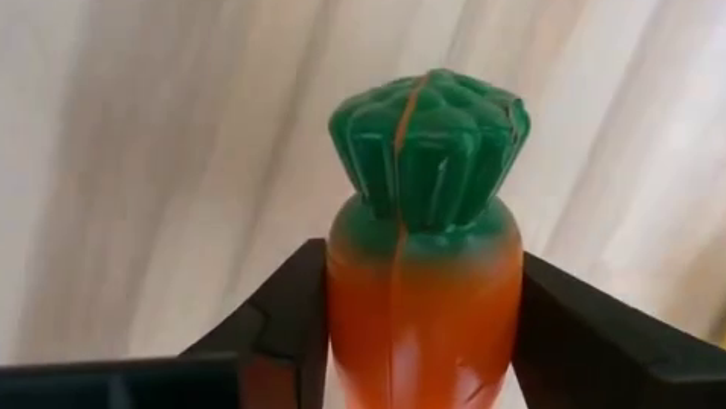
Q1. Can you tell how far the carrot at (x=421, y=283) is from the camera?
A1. 81 mm.

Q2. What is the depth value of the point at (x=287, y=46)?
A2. 122 mm.

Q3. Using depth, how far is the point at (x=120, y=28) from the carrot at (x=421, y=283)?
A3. 90 mm.

